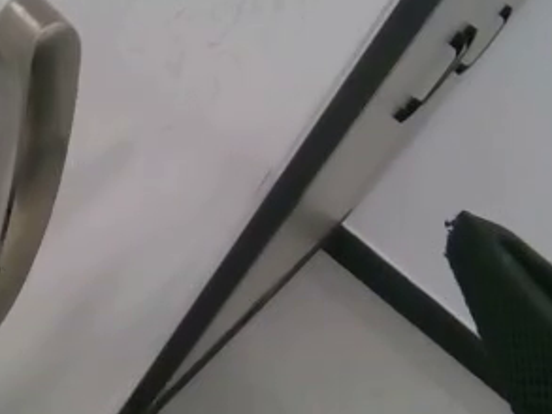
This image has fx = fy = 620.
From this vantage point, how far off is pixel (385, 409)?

1074 mm.

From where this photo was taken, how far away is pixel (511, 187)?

1189 mm.

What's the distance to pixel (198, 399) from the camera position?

854 mm.

